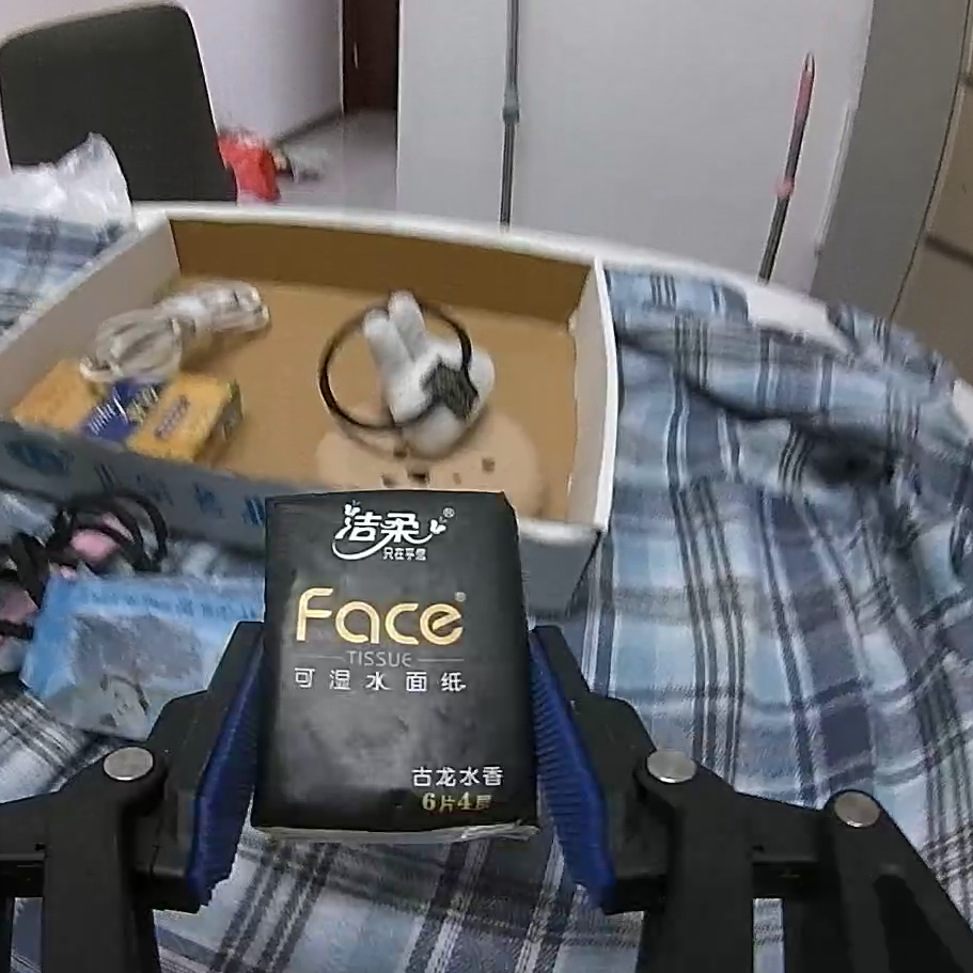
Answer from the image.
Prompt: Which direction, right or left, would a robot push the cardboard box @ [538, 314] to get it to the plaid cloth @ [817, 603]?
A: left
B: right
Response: B

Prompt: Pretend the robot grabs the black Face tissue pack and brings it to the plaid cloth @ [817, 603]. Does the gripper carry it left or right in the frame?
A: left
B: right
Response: B

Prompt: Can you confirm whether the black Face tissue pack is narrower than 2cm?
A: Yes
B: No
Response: B

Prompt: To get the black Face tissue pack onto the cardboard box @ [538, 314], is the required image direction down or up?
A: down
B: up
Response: B

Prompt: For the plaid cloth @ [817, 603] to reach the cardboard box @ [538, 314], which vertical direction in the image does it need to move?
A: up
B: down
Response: A

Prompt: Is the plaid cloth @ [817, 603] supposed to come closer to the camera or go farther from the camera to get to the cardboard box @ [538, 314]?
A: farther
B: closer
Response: A

